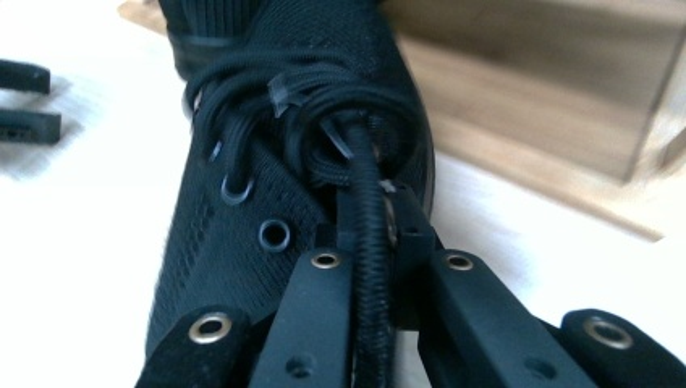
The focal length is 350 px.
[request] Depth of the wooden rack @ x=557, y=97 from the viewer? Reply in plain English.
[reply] From where the picture was taken, the wooden rack @ x=557, y=97 is about 21.5 cm away.
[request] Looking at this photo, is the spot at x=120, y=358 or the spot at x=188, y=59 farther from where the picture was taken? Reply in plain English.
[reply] In this photo, of the spot at x=120, y=358 and the spot at x=188, y=59, the more distant one is the spot at x=188, y=59.
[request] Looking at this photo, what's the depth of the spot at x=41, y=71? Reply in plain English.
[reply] Seen from the camera, the spot at x=41, y=71 lies at a depth of 28.4 cm.
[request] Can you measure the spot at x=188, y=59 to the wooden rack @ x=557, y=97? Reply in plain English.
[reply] The distance of the spot at x=188, y=59 from the wooden rack @ x=557, y=97 is about 23.0 cm.
